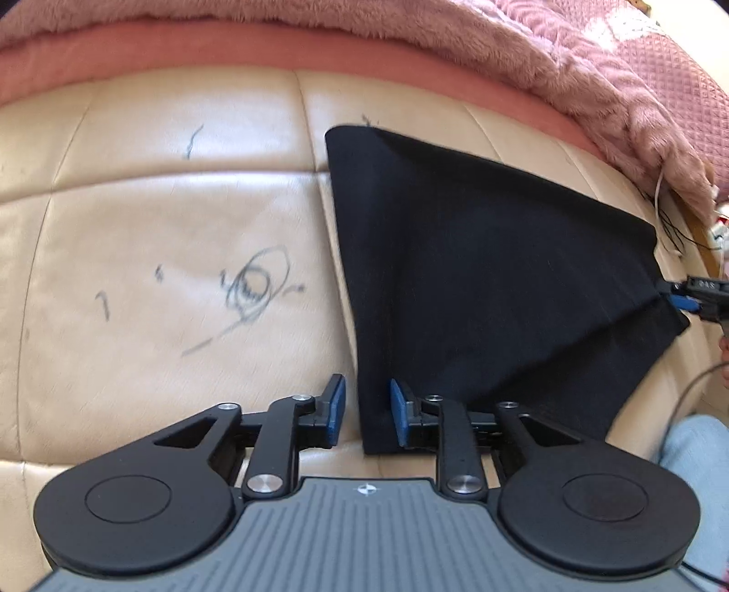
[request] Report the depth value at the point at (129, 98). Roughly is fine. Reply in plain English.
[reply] The range from the camera to the point at (129, 98) is 20 cm.
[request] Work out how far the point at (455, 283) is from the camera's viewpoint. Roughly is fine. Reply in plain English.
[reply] Seen from the camera, the point at (455, 283) lies at a depth of 21 cm.
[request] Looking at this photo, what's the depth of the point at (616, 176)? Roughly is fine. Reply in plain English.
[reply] The point at (616, 176) has a depth from the camera of 49 cm.
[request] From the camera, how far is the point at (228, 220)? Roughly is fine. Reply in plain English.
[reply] Looking through the camera, the point at (228, 220) is about 19 cm away.
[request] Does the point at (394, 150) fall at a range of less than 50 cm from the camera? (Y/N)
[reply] Y
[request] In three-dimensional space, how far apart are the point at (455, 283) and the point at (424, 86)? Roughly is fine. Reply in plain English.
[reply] The actual distance between the point at (455, 283) and the point at (424, 86) is close to 28 cm.
